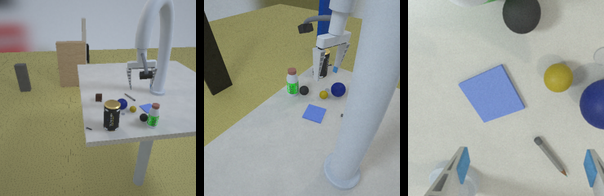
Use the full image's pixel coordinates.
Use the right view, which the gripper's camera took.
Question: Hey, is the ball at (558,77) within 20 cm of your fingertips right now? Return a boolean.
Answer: True

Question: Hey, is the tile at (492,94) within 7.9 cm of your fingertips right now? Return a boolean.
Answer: False

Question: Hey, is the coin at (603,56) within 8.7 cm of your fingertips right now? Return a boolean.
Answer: False

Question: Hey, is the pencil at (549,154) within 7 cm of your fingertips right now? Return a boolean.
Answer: False

